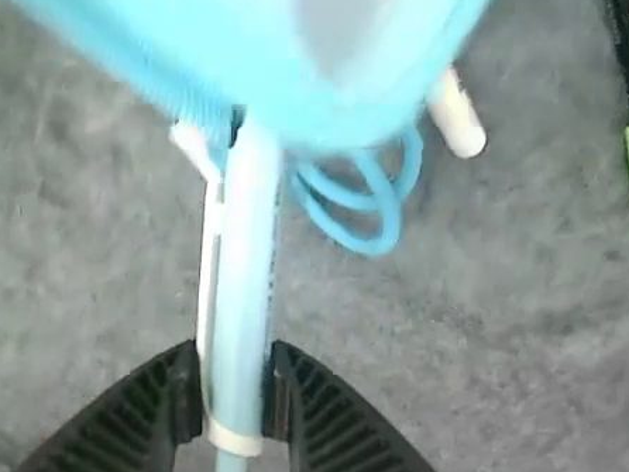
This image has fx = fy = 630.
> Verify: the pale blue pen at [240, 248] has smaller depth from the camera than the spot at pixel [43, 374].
yes
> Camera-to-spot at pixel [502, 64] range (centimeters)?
20.7
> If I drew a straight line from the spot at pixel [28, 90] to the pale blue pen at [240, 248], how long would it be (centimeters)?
12.5
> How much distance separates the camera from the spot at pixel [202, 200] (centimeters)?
21.7
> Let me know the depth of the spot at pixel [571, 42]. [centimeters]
20.6
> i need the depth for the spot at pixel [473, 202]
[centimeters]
22.2
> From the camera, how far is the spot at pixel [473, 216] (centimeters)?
22.3
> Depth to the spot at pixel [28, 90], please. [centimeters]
20.3
